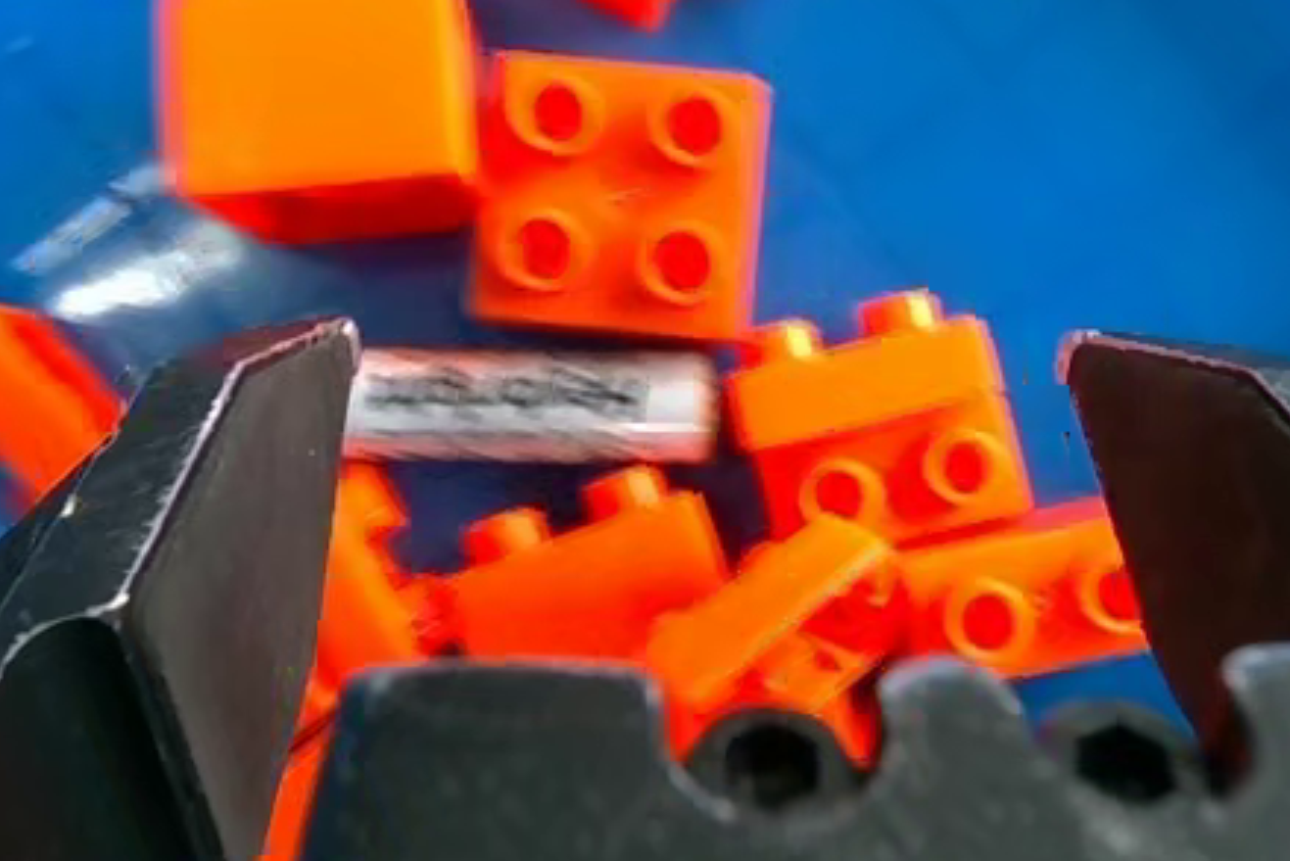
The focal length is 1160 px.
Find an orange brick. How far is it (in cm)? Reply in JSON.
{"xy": [624, 168], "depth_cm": 13.5}
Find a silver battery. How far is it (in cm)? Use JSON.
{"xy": [565, 409], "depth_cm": 13.6}
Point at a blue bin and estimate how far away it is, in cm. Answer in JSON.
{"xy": [1170, 16], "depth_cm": 15.5}
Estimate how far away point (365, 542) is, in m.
0.13
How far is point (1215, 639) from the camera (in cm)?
8.2
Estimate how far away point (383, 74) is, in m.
0.12
